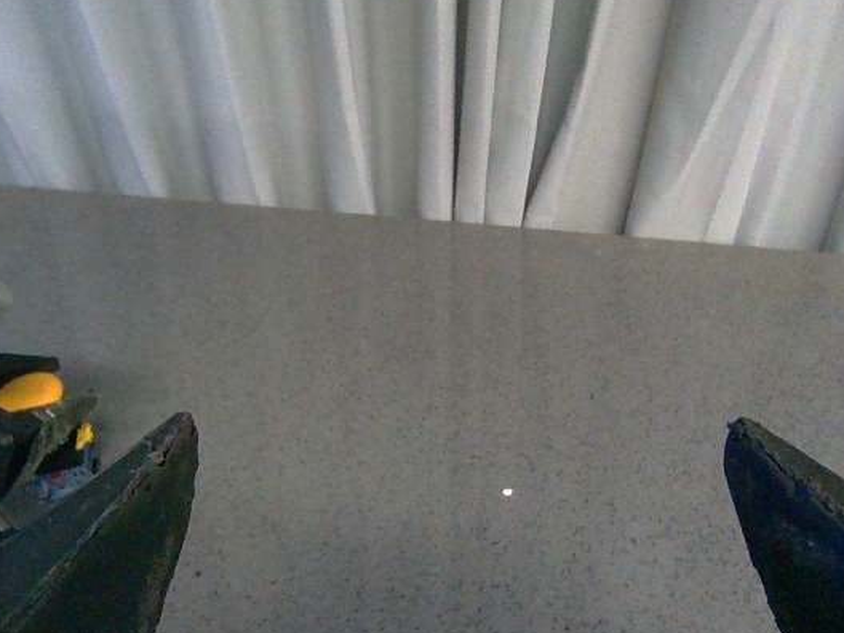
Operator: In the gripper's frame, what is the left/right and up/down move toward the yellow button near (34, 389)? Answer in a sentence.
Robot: It's 8.3 inches left and 5.8 inches down in the gripper's frame.
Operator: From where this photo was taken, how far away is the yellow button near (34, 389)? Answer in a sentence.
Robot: I'd estimate 13.4 inches.
